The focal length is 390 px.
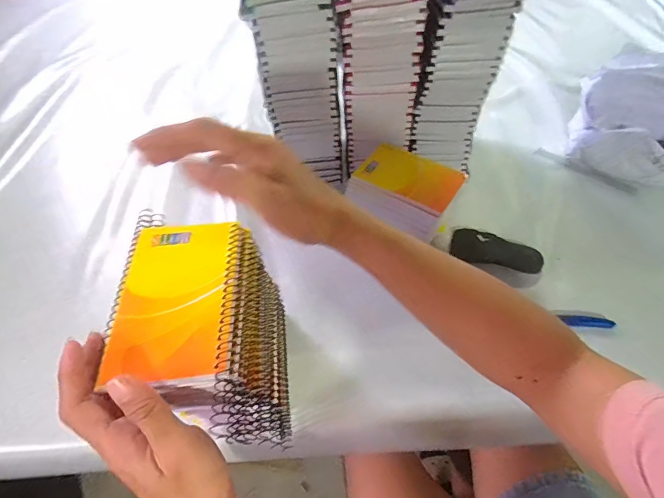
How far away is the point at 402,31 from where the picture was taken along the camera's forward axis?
0.421 m

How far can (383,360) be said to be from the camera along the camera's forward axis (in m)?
0.431

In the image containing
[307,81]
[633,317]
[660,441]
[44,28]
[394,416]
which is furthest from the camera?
[44,28]

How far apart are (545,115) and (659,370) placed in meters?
0.474

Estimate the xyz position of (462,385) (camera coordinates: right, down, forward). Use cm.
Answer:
(13.9, 14.4, 40.4)

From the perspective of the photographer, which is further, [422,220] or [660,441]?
[422,220]

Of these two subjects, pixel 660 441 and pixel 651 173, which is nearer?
pixel 660 441

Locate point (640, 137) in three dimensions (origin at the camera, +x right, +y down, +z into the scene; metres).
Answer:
(0.384, -0.139, 0.462)

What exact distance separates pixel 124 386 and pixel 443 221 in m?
0.440

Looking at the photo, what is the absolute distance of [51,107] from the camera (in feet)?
2.649

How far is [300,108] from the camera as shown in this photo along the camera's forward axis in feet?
1.638

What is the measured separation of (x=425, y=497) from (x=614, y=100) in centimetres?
66.3

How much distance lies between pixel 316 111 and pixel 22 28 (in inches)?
38.20

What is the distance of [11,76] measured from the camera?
0.875m

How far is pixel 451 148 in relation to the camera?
571 mm

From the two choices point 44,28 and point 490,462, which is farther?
point 44,28

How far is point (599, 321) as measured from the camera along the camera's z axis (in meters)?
0.433

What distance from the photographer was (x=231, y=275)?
11.57 inches

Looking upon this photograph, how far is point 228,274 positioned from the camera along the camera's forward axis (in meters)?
0.294

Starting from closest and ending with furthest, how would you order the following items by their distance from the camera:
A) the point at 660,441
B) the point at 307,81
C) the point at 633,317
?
the point at 660,441 < the point at 307,81 < the point at 633,317

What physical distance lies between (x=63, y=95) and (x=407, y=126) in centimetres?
73.6

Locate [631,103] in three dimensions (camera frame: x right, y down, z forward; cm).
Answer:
(47.5, -23.0, 58.9)

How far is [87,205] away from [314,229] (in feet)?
2.053
